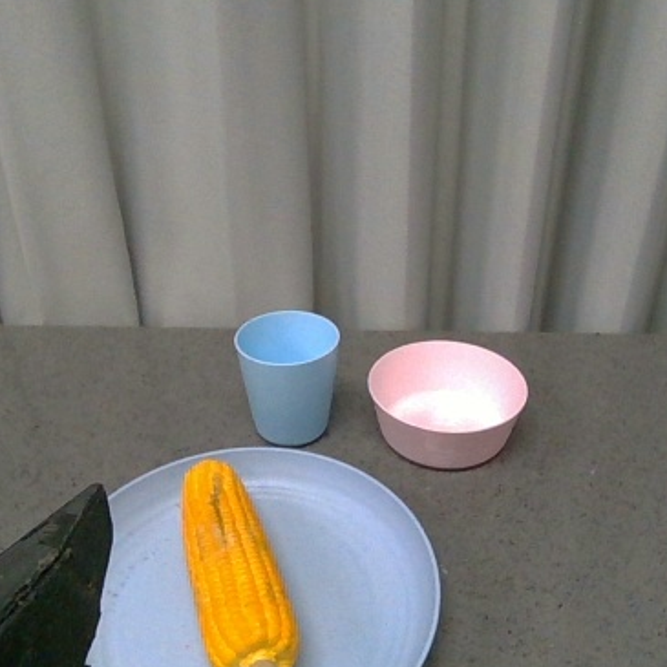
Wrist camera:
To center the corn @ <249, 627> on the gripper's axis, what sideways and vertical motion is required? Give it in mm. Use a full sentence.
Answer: Aligning the claw with the corn @ <249, 627> in gripper coordinates takes 52 mm left and 232 mm down.
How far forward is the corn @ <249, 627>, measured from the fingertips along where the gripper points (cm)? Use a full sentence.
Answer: The forward distance from the fingertips along the gripper's axis to the corn @ <249, 627> is 16.2 cm.
